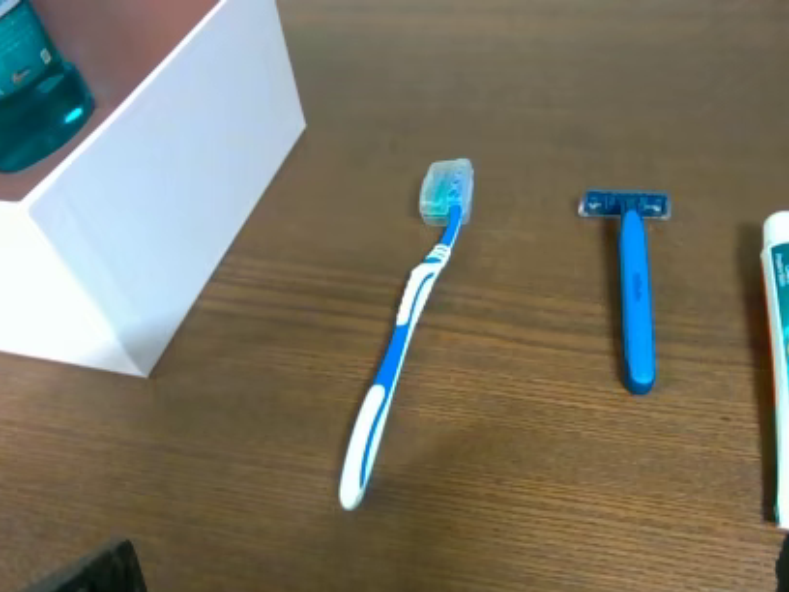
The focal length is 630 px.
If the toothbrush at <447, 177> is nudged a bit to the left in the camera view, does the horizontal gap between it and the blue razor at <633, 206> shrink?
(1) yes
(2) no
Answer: (2) no
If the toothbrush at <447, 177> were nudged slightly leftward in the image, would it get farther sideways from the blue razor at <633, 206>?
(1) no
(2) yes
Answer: (2) yes
